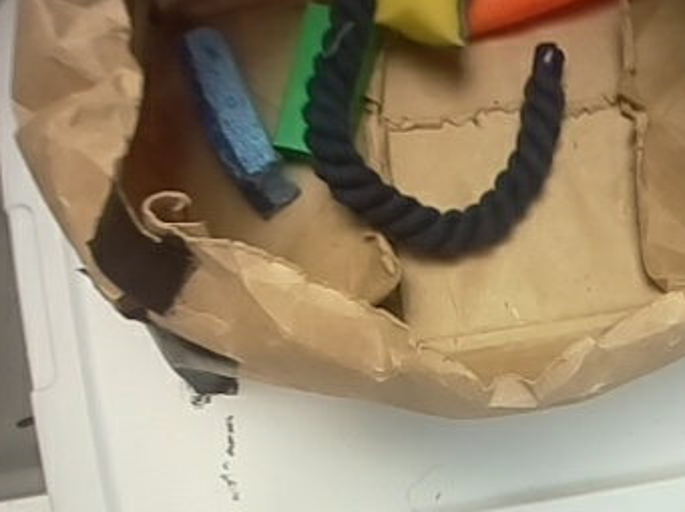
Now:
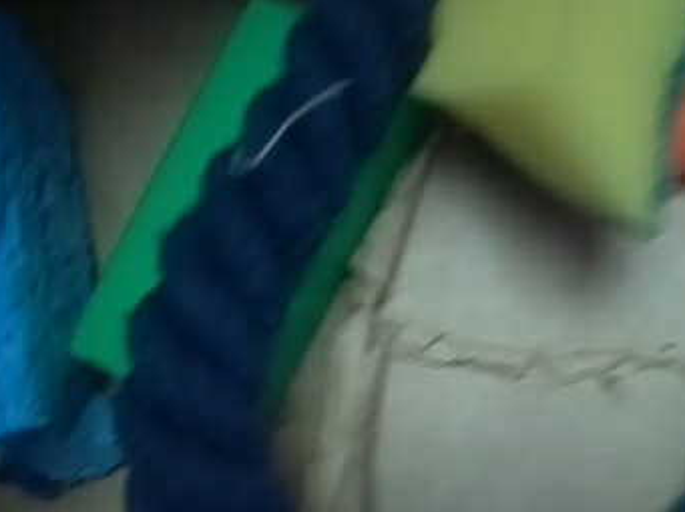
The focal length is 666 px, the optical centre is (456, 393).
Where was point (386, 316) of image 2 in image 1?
[383, 115]
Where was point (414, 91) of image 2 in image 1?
[374, 22]
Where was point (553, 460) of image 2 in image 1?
[460, 154]
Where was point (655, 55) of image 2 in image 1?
out of view
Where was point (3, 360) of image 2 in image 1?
[258, 141]
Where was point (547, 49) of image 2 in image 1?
out of view
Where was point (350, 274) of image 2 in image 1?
[366, 99]
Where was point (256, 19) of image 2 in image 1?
[312, 12]
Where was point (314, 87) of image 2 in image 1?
[343, 26]
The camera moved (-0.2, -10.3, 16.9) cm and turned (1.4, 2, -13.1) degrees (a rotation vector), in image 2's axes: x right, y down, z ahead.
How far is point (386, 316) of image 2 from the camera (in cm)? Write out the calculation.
Match in image 1: (383, 115)
Lens distortion: small
With the camera's turn undone = (383, 115) rotated by (-1.4, -2, 13.1) degrees = (423, 121)
Shift in y = 121 - 316 = -195 px
Pixels from centre = 121 - 393 = -272 px
Depth = (focal length * move down - pixels from centre * move ahead) / shift = (666 * (-10.3) - (-272) * 16.9) / (-195) = (-6859.8 - (-4596.8)) / (-195) = -2263 / (-195) = 11.6 cm
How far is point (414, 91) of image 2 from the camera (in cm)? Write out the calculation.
Match in image 1: (374, 22)
Lens distortion: too large to triangulate
Estimated depth: about 9.0 cm
